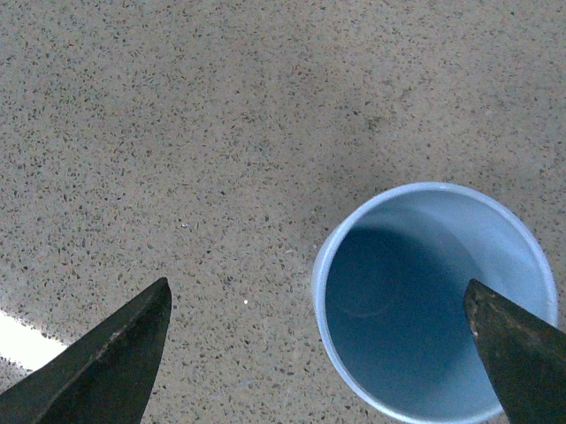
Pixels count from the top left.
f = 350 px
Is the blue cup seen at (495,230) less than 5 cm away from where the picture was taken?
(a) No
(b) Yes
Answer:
(a) No
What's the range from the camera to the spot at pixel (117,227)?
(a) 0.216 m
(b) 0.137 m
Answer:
(a) 0.216 m
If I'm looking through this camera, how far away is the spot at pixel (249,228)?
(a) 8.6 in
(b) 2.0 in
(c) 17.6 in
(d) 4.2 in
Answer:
(a) 8.6 in
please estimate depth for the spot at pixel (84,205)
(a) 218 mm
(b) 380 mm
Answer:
(a) 218 mm
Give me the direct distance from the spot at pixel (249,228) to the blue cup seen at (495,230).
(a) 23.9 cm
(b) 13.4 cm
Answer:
(b) 13.4 cm
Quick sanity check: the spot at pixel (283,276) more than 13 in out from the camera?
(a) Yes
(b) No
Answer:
(b) No
